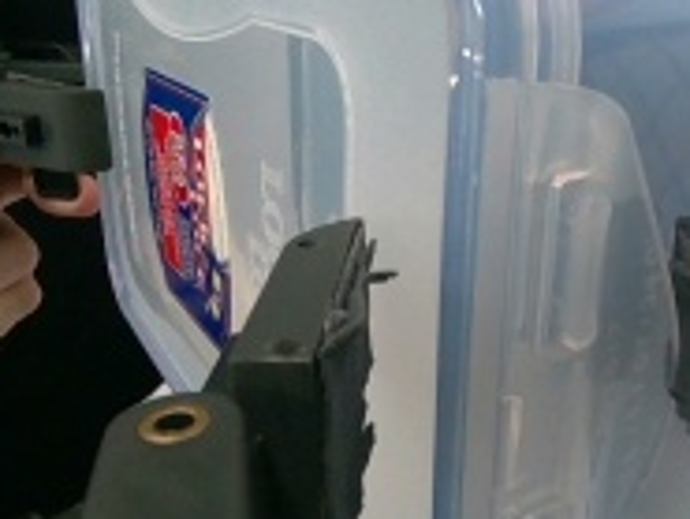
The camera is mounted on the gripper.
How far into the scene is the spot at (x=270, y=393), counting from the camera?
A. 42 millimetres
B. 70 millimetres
B
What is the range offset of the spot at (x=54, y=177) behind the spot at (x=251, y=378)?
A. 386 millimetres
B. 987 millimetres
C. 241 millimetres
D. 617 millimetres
C
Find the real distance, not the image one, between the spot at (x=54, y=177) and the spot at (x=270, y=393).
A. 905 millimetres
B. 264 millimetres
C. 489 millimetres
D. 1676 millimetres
B
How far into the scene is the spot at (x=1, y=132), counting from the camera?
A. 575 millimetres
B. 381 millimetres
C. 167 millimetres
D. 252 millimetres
D
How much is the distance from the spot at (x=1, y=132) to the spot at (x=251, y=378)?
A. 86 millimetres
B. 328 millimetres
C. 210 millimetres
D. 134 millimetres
C
